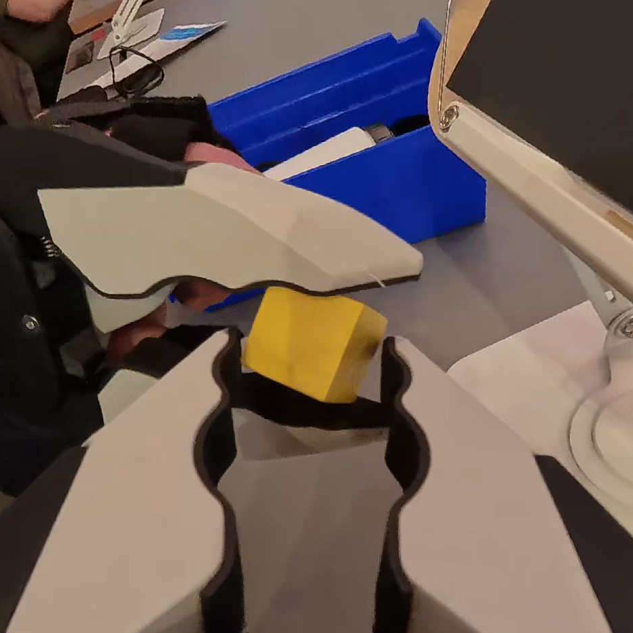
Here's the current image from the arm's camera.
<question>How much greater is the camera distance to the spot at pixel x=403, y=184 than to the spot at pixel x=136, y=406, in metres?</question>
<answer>0.346</answer>
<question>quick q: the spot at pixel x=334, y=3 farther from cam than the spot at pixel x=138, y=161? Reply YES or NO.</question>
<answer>YES</answer>
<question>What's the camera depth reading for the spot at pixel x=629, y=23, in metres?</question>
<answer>0.200</answer>
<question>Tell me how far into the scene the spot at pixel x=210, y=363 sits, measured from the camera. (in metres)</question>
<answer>0.116</answer>
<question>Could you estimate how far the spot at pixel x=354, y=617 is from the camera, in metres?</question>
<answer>0.274</answer>
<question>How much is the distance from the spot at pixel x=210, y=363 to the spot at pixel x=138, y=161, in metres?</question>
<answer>0.048</answer>
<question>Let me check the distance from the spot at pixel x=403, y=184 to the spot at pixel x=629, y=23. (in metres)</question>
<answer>0.249</answer>
